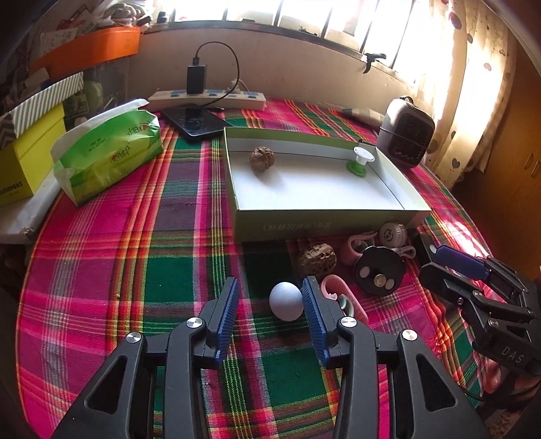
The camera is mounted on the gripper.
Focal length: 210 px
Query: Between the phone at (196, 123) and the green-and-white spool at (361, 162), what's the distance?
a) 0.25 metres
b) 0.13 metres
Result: a
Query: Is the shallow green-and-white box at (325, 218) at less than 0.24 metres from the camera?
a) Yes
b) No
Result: a
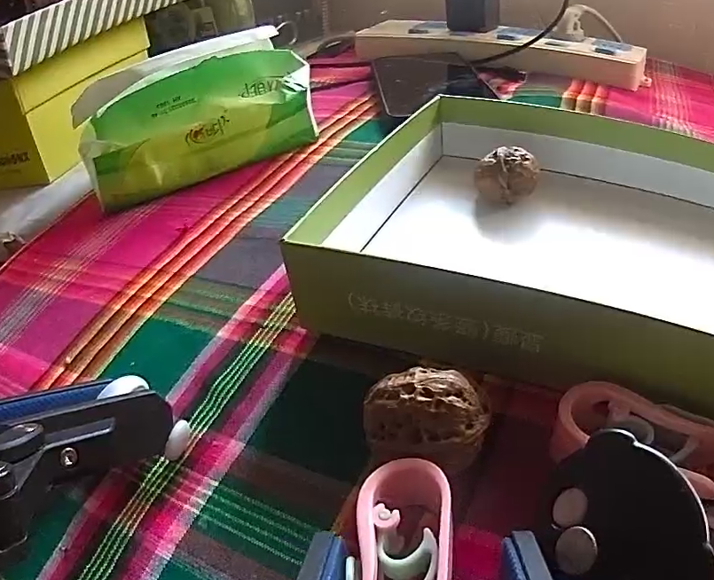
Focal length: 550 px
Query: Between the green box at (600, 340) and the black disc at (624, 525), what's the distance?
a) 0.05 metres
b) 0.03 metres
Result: a
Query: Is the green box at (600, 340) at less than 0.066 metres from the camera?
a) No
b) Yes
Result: a
